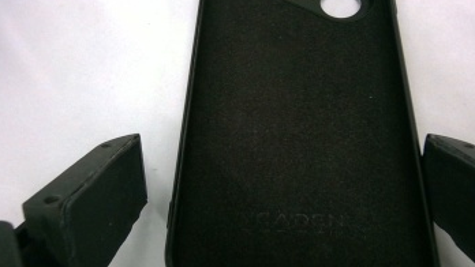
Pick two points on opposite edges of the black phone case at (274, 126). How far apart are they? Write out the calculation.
Real size: about 8.4 cm
Edges: (183, 126), (412, 126)
Apparent size = 412 - 183 = 229 px
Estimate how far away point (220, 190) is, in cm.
10.2
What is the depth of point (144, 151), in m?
0.112
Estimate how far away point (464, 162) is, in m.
0.072
